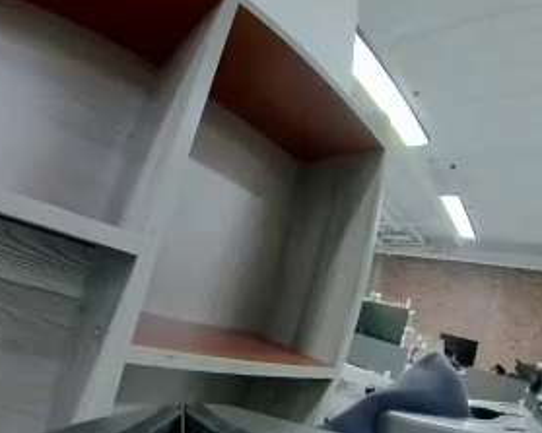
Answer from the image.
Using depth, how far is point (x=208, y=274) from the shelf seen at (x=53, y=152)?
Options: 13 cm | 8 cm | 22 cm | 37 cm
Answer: 22 cm
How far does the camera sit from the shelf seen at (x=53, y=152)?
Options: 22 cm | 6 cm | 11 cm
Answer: 22 cm
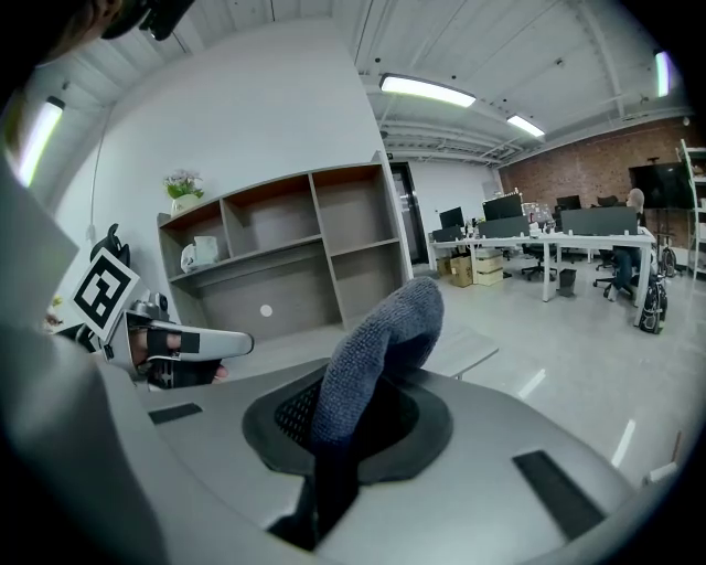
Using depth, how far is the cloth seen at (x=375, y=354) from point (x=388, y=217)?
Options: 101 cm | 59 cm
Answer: 59 cm
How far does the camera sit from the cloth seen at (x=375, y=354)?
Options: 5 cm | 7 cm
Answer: 7 cm
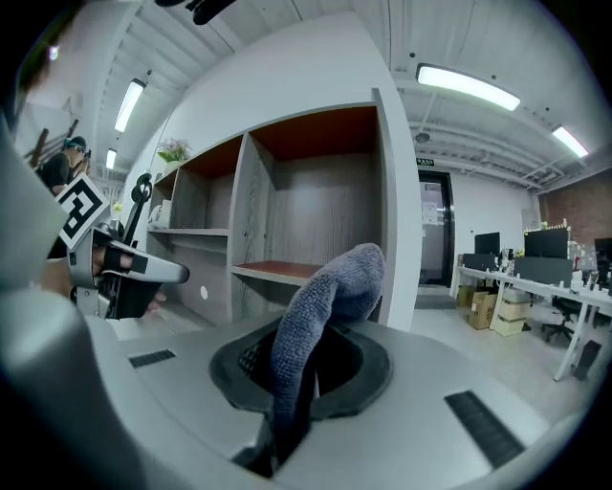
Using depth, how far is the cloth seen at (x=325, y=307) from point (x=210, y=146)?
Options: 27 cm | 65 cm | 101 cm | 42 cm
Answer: 42 cm
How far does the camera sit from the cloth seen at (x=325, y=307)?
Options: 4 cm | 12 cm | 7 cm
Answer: 7 cm
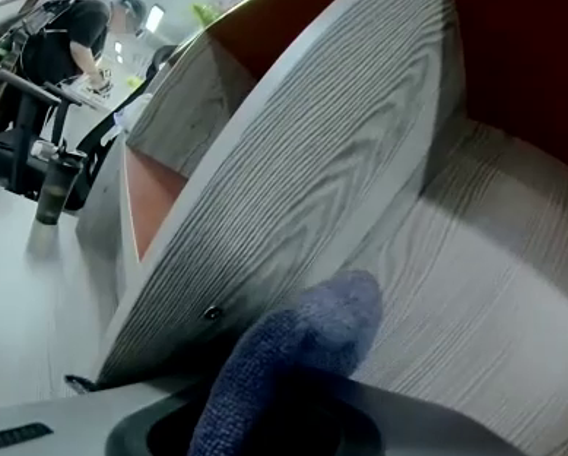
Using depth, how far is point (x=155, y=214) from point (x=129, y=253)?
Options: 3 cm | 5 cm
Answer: 5 cm
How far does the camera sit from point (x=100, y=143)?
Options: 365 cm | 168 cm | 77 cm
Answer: 77 cm
